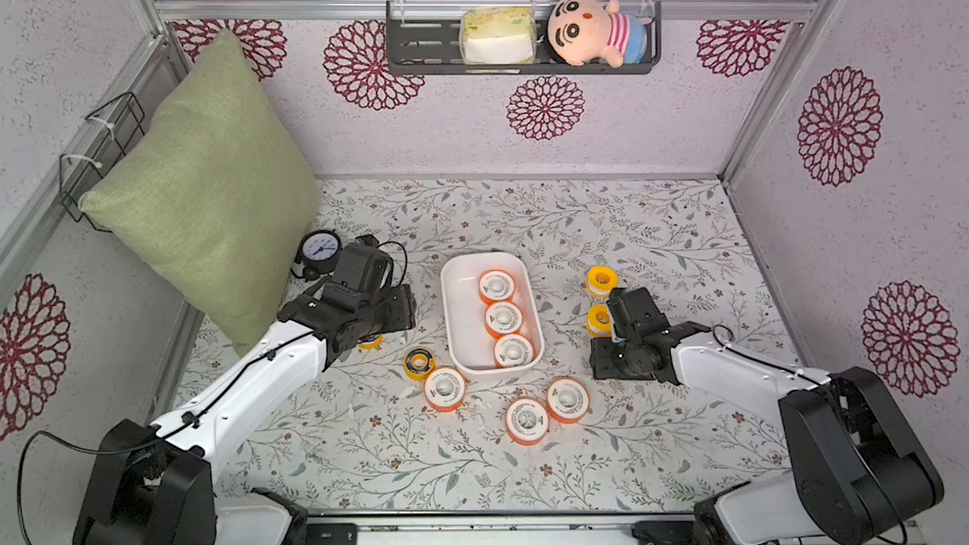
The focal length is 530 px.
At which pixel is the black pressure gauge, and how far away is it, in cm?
(320, 251), 107.4 cm
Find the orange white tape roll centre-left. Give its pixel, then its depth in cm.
(445, 388), 91.0 cm
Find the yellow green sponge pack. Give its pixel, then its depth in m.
(491, 36), 0.923 m
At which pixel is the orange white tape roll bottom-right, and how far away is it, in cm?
(568, 398), 90.3 cm
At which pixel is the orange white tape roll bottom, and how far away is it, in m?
(526, 420), 0.879 m
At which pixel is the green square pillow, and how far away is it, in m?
(220, 221), 0.817 m
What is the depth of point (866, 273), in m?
0.880
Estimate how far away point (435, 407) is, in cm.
88.9
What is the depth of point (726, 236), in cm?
113.2
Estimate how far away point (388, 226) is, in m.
1.151
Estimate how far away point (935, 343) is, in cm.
75.1
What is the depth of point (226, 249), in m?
0.840
